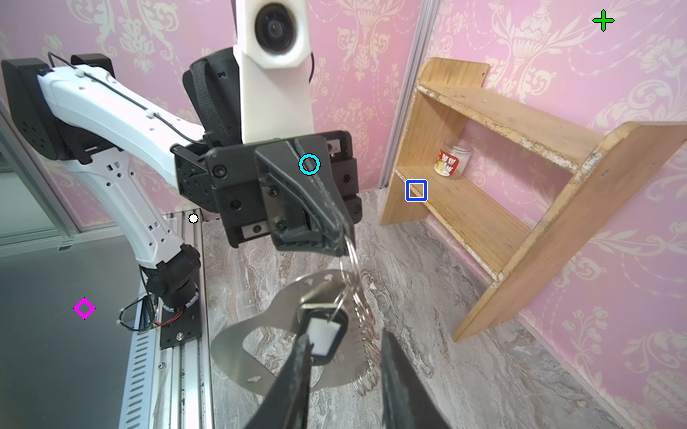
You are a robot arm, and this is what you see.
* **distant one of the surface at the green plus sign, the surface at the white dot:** surface at the white dot
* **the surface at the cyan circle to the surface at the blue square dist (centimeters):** 53.8
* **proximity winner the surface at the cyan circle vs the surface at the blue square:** surface at the cyan circle
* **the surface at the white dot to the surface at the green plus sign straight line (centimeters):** 104.5
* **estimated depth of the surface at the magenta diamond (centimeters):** 50.6
